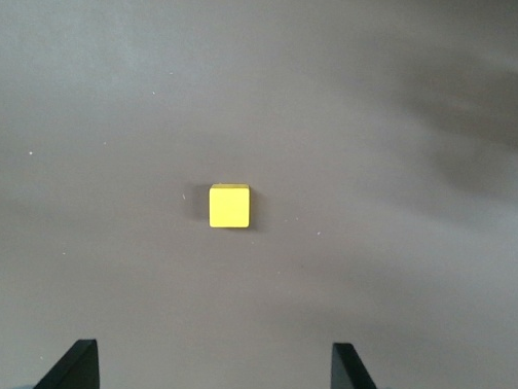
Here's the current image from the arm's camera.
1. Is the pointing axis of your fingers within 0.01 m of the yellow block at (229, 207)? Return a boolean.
False
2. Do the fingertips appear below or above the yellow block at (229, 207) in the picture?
Below
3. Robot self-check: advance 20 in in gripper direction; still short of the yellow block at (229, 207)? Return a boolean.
False
